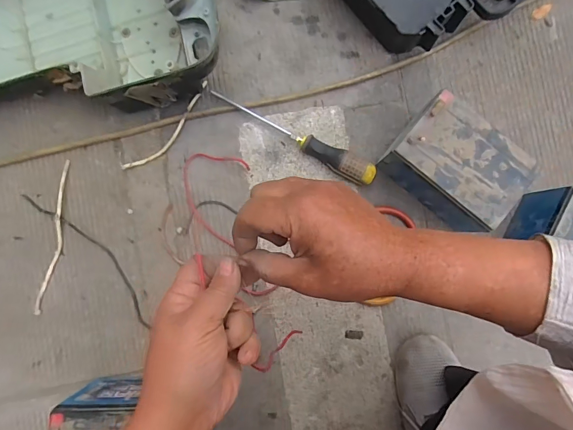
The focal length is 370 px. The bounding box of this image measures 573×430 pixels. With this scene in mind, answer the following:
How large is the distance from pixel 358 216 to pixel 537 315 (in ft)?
0.403

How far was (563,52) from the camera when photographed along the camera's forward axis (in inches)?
21.02

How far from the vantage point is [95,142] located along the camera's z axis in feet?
1.810

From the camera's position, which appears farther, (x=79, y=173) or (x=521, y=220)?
(x=79, y=173)

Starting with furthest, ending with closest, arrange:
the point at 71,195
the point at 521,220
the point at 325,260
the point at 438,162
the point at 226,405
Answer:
the point at 71,195
the point at 521,220
the point at 438,162
the point at 226,405
the point at 325,260

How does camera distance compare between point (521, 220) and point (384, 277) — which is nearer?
point (384, 277)

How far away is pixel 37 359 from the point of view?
1.741 feet

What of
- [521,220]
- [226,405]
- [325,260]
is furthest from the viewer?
[521,220]

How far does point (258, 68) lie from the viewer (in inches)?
21.32

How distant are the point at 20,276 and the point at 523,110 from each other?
2.479ft

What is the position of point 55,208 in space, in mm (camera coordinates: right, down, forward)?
(-325, -10, 540)

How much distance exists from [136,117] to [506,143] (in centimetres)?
48.9

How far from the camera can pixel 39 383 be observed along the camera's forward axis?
0.529 m

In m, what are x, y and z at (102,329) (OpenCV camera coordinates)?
(-0.256, 0.161, 0.533)

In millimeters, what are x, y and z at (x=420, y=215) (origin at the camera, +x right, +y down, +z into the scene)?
(191, 1, 524)

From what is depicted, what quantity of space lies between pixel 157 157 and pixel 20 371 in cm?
35.0

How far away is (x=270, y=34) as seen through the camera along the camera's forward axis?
0.543m

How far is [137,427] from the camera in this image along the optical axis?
240 mm

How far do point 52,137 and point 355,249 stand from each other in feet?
1.679

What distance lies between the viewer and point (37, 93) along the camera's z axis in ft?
1.720

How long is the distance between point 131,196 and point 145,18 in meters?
0.254

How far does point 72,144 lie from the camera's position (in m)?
0.550

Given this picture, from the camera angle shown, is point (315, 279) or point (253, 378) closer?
point (315, 279)
